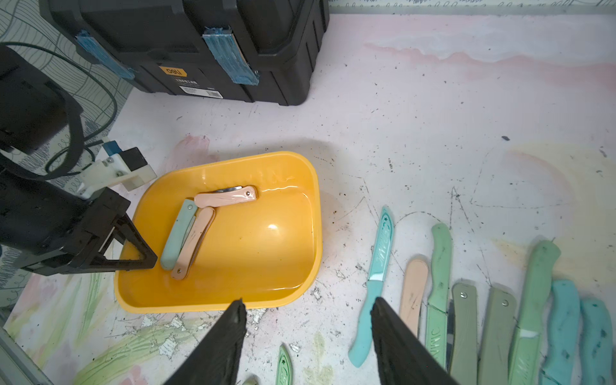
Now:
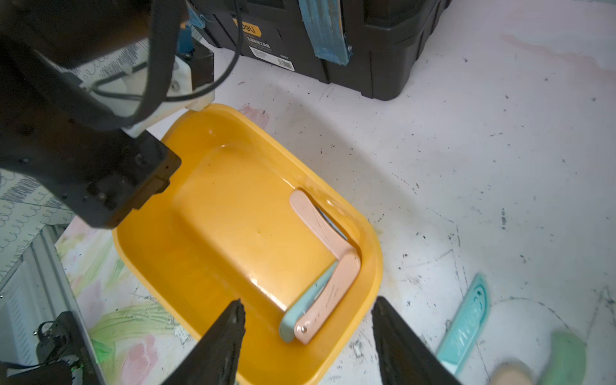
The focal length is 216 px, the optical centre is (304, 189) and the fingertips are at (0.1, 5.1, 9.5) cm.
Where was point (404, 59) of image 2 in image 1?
[296, 72]
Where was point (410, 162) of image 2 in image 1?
[324, 145]
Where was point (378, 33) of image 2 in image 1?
[270, 58]
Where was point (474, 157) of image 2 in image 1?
[365, 129]
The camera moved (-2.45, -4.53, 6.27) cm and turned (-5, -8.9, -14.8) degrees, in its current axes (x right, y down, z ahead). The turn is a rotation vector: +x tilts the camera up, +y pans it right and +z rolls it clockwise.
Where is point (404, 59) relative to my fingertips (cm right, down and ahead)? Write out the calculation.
Same point in image 1: (296, 72)
Lens distortion: small, but non-square pixels can throw off triangulation
Depth by eye ≈ 22.0 cm
Right of the camera ≈ 10.1 cm
Down from the camera ≈ -12.3 cm
Offset = (right, down, depth) − fingertips = (10.1, -12.3, 22.0) − (0.1, 5.1, 9.5) = (10.0, -17.4, 12.5) cm
Would closing now pinch that exact spot? no
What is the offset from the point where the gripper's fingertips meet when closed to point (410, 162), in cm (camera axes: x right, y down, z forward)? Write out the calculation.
Same point in image 1: (324, 145)
Lens distortion: small
Without the rotation = (324, 145) rotated by (5, 8.9, 14.8) degrees = (373, 135)
Shift in x = 373 − 410 = -37 px
Pixels from centre = 373 − 304 = 69 px
Depth = (focal length × move right − pixels from centre × move ahead) ÷ shift = (216 × (-2.45) − 69 × 6.27) ÷ (-37) = (-529.2 − 432.63) ÷ (-37) = -961.83 ÷ (-37) = 26.0 cm
Right of the camera ≈ 12.7 cm
Down from the camera ≈ -3.0 cm
Offset = (right, down, depth) − fingertips = (12.7, -3.0, 26.0) − (0.1, 5.1, 9.5) = (12.6, -8.1, 16.5) cm
Would closing now pinch that exact spot? no
